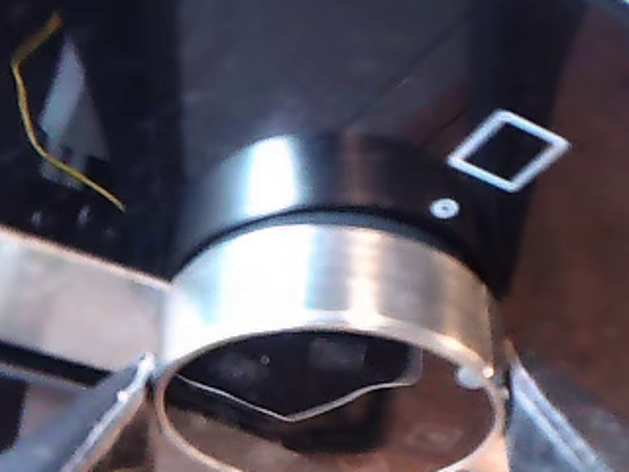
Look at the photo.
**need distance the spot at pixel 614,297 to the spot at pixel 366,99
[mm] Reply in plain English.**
57 millimeters

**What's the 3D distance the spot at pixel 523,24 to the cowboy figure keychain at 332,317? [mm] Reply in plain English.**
I can't tell, because I don't see any cowboy figure keychain.

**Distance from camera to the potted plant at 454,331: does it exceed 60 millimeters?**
This photo doesn't show any potted plant.

